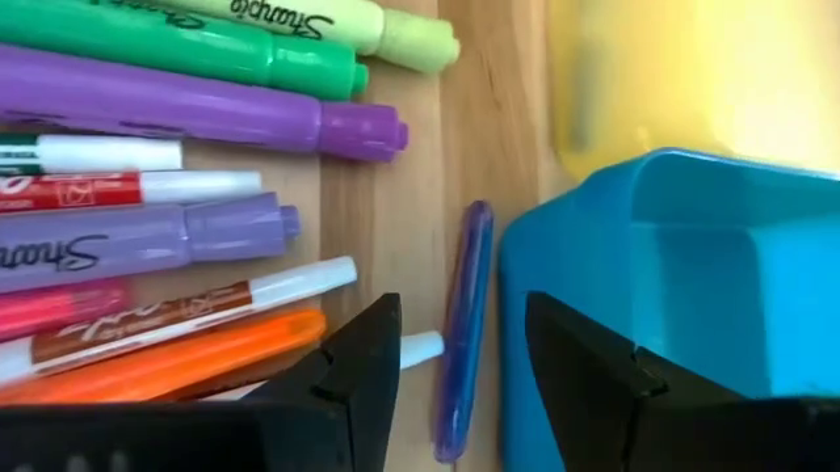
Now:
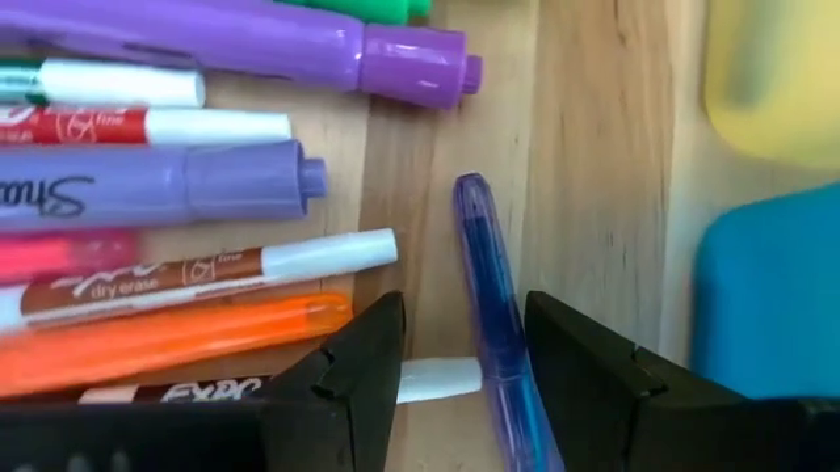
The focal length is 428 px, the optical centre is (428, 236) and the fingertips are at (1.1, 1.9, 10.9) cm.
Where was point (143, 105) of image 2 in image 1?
[134, 171]
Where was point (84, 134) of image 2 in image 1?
[83, 198]
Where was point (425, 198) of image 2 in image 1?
[371, 230]
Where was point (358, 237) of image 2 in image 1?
[326, 264]
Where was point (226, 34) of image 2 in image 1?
[211, 114]
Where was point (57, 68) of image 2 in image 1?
[53, 143]
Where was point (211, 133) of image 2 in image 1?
[198, 190]
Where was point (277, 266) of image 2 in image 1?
[263, 294]
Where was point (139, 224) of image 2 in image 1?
[140, 272]
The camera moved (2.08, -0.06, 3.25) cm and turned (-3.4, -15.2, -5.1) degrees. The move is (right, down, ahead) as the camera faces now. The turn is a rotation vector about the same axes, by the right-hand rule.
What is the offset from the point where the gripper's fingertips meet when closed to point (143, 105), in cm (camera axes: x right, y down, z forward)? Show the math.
Match in image 1: (134, 171)
Lens distortion: small
With the camera's turn undone = (134, 171) rotated by (3.4, 15.2, 5.1) degrees = (283, 136)
Disparity in x = 283 - 143 = 140 px
Pixels from centre = 283 - 428 = -145 px
Depth = (focal length * move right - pixels from centre * move ahead) / disparity = (428 * 2.08 - (-145) * 3.25) / 140 = (890.24 - (-471.25)) / 140 = 1361.49 / 140 = 9.7 cm
Right of the camera = (x - centre x) * depth / focal length = (143 - 428) * 9.7 / 428 = -6.5 cm
Down from the camera = (y - centre y) * depth / focal length = (105 - 236) * 9.7 / 428 = -3.0 cm
Offset = (right, down, depth) - fingertips = (-6.5, -3.0, 9.7) - (1.1, 1.9, 10.9) = (-7.6, -4.9, -1.2) cm
Would the fingertips close on that exact spot? no
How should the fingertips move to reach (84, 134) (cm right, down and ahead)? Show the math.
Match in image 1: (83, 198)
Lens distortion: small
With the camera's turn undone = (83, 198) rotated by (3.4, 15.2, 5.1) degrees = (243, 158)
Disparity in x = 243 - 84 = 159 px
Pixels from centre = 243 - 428 = -185 px
Depth = (focal length * move right - pixels from centre * move ahead) / disparity = (428 * 2.08 - (-185) * 3.25) / 159 = (890.24 - (-601.25)) / 159 = 1491.49 / 159 = 9.4 cm
Right of the camera = (x - centre x) * depth / focal length = (84 - 428) * 9.4 / 428 = -7.6 cm
Down from the camera = (y - centre y) * depth / focal length = (134 - 236) * 9.4 / 428 = -2.2 cm
Offset = (right, down, depth) - fingertips = (-7.6, -2.2, 9.4) - (1.1, 1.9, 10.9) = (-8.7, -4.1, -1.5) cm
Would the fingertips close on that exact spot? no
